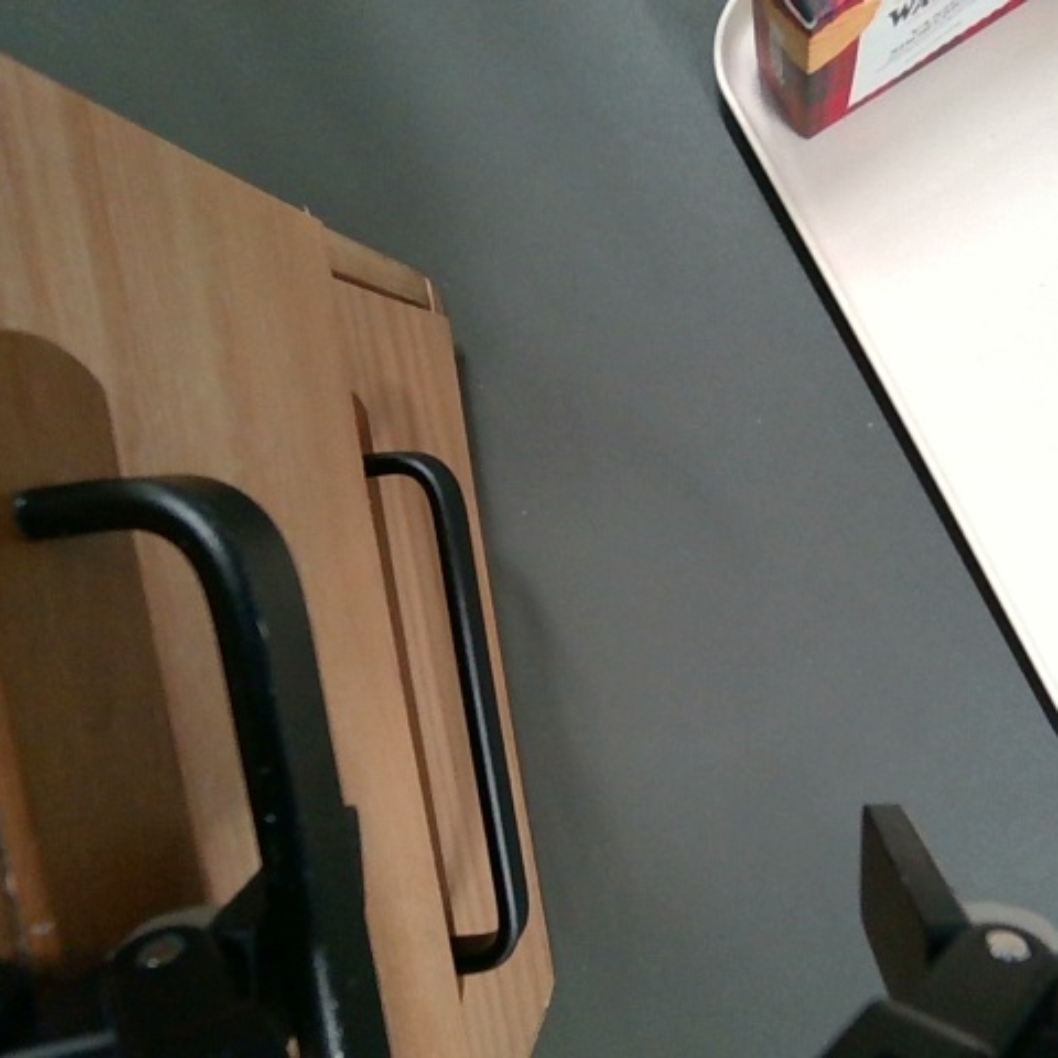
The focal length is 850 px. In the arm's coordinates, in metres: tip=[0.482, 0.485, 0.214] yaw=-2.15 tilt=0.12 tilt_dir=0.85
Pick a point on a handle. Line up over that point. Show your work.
Handle: pixel (477, 953)
Spot straight below the gripper: (699, 589)
Offset right in the image ≈ -0.063 m
Offset up in the image ≈ -0.094 m
Image right, in the arm's axes = (cos(yaw), sin(yaw)) = (cos(-2.15), sin(-2.15)) = (-0.547, -0.837)
Image up, in the arm's axes = (-sin(yaw), cos(yaw)) = (0.837, -0.547)
Move = offset right × image right + offset up × image up = -0.063 × (-0.547, -0.837) + (-0.094) × (0.837, -0.547) = (-0.044, 0.104) m
New position = tip + move = (0.482, 0.485) + (-0.044, 0.104) = (0.438, 0.589) m
Distance to move = √((-0.044)² + 0.104²) = 0.113 m
Lined up before moving (within 0.02 m)? 0.113 ≥ 0.02, so no
